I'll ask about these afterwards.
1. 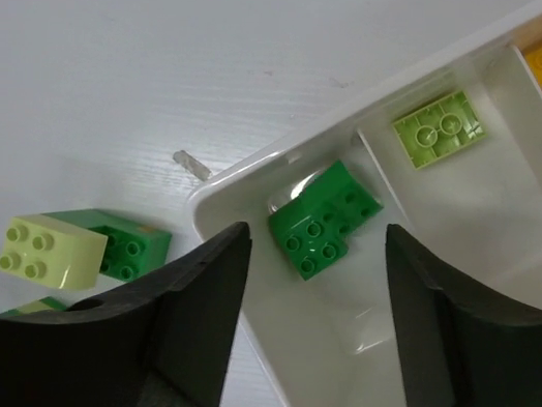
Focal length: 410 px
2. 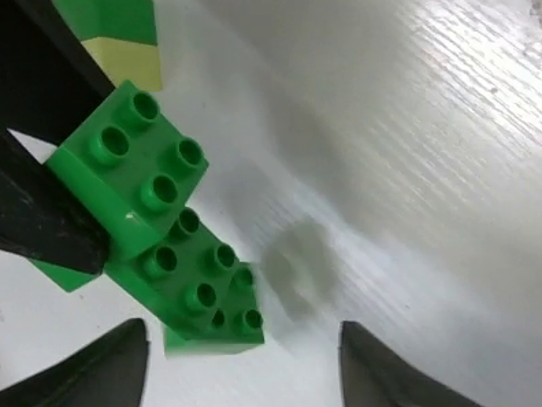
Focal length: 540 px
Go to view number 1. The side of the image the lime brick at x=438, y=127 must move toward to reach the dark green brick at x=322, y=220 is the left.
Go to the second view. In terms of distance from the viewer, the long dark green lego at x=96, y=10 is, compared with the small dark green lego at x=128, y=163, farther.
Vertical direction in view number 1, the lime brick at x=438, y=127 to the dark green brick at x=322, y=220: down.
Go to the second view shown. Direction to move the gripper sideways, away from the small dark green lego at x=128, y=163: right.
